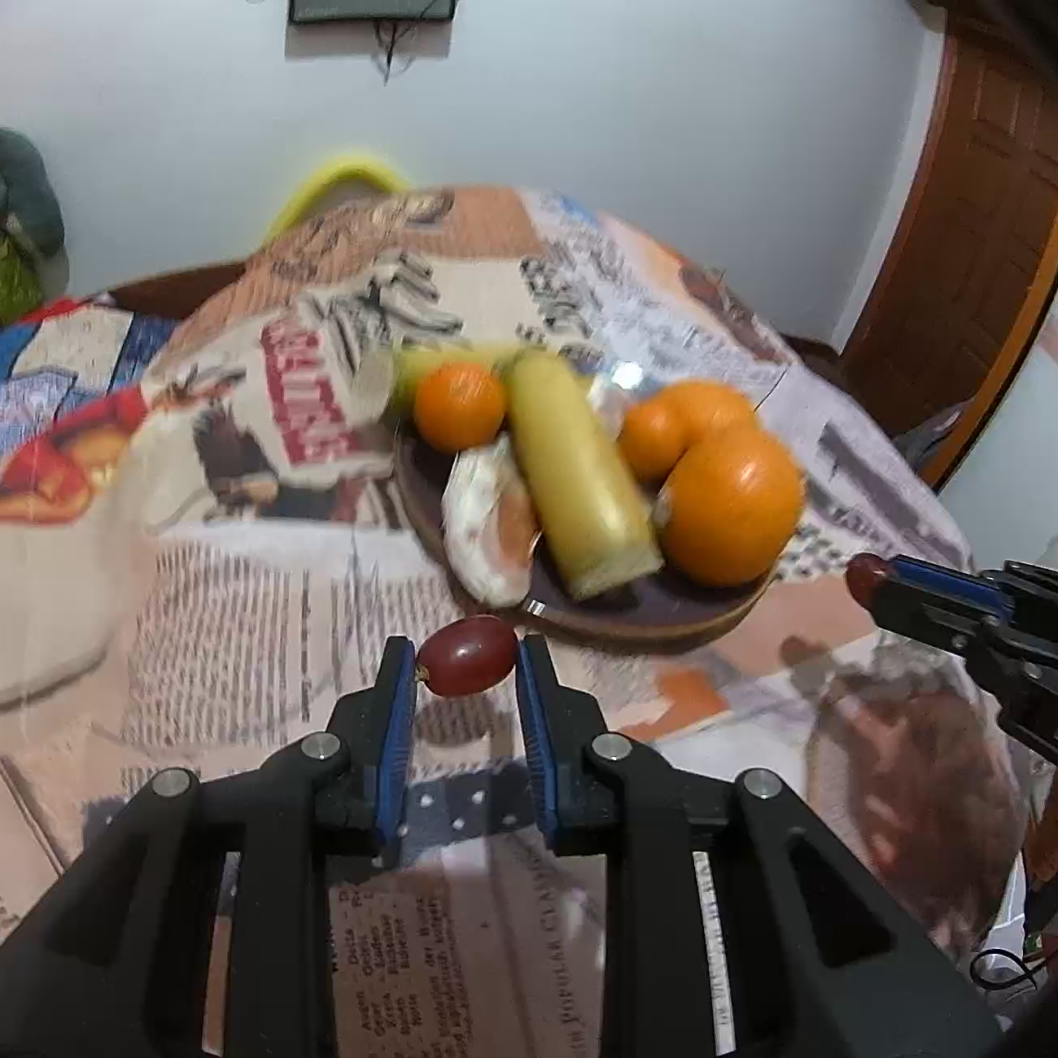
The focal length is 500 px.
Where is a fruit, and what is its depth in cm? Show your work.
Pixel: (461, 402)
Edge pixels: (414, 417), (506, 394)
Size in the image = √((506 − 414)² + (417 − 394)²) = 95 px
Actual size ≈ 3.8 cm
Distance = focal length × actual size ÷ size in the image = 500 × 3.8 ÷ 95 = 20.0 cm
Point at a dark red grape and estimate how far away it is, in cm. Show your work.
Pixel: (469, 655)
Edge pixels: (450, 624), (483, 690)
Size in the image = √((483 − 450)² + (690 − 624)²) = 74 px
Actual size ≈ 1.8 cm
Distance = focal length × actual size ÷ size in the image = 500 × 1.8 ÷ 74 = 12.2 cm
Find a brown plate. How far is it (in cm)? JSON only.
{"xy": [664, 608], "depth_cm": 18.5}
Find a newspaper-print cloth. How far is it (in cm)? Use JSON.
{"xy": [144, 622], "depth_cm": 15.4}
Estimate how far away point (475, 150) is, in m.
1.09
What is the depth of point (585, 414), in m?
0.19
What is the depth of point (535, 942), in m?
0.10
